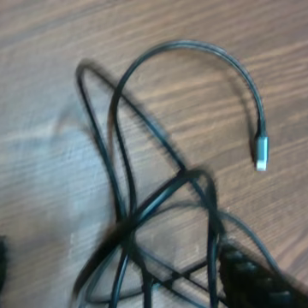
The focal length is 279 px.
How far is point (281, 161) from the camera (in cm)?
25.4
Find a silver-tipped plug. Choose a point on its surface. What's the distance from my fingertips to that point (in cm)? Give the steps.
Where the fingertips would meet: at (115, 252), depth ≈ 9.5 cm
Silver-tipped plug: at (259, 158), depth ≈ 24.2 cm
Forward = object depth − fingertip depth = 24.2 − 9.5 = 14.7 cm
Right of the fingertips ≈ 12.4 cm
Down from the fingertips ≈ -3.0 cm
Straight-line distance = √(forward² + right² + down²) = √(14.7² + 12.4² + (-3.0)²) = 19.5 cm
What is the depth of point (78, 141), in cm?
21.0
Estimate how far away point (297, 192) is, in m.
0.252
